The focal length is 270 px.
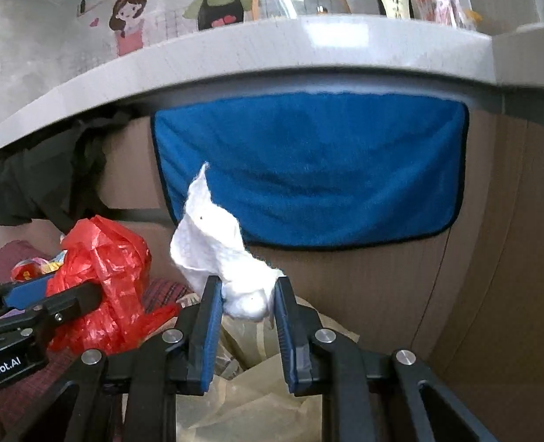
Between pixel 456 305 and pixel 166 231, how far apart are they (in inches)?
17.42

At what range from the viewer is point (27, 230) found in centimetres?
46.9

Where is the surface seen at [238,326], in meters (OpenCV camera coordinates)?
(-0.039, 0.125, 0.302)

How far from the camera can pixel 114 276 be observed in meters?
0.144

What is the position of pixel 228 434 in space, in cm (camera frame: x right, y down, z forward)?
(-3.3, 18.6, 17.8)

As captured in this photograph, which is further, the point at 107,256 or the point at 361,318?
the point at 361,318

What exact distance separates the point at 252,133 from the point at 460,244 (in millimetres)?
290

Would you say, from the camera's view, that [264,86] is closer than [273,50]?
No

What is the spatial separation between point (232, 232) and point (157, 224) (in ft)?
0.924

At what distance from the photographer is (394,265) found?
31.5cm

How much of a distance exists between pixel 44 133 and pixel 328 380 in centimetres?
53.4

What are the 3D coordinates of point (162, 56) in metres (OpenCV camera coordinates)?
(-0.115, -0.179, 0.235)

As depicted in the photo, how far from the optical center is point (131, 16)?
703 millimetres

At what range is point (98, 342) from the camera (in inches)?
5.20

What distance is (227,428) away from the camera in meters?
0.182

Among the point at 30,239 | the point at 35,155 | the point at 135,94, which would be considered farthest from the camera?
the point at 30,239

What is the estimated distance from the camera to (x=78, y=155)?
27.8 centimetres

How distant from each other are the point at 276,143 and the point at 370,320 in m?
0.282

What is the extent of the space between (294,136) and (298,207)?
7.8 centimetres

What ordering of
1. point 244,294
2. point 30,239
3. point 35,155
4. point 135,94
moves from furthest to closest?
1. point 30,239
2. point 35,155
3. point 135,94
4. point 244,294

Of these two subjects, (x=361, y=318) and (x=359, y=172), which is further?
(x=361, y=318)

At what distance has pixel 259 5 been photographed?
538 millimetres

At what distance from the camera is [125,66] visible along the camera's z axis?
24.4 centimetres
